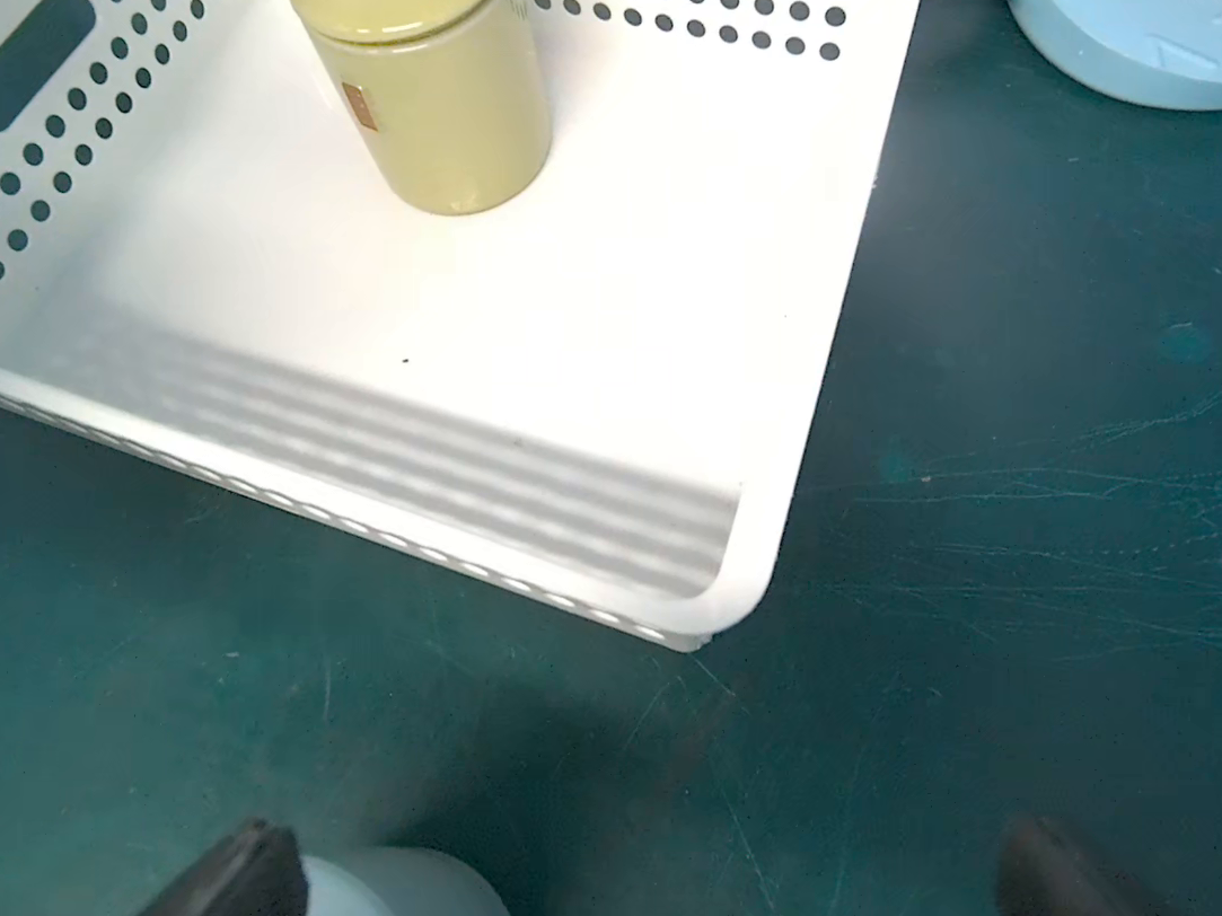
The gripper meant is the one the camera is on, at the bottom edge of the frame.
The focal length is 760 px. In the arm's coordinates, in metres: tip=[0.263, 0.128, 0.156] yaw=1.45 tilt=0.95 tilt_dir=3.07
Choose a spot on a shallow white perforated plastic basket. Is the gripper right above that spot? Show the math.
Shallow white perforated plastic basket: pixel (374, 473)
Where the gripper would land: (674, 885)
Error right in the image ≈ -0.111 m
Error up in the image ≈ 0.129 m
Image right, in the arm's axes = (cos(yaw), sin(yaw)) = (cos(1.45), sin(1.45)) = (0.121, 0.993)
Image up, in the arm's axes = (-sin(yaw), cos(yaw)) = (-0.993, 0.121)
Move = error right * image right + error up * image up = -0.111 * (0.121, 0.993) + 0.129 * (-0.993, 0.121) = (-0.142, -0.095) m
New position = tip + move = (0.263, 0.128) + (-0.142, -0.095) = (0.121, 0.033) m
Distance to move = sqrt((-0.142)^2 + (-0.095)^2) = 0.171 m
Lined up (within 0.02 m)? 0.171 >= 0.02, so no
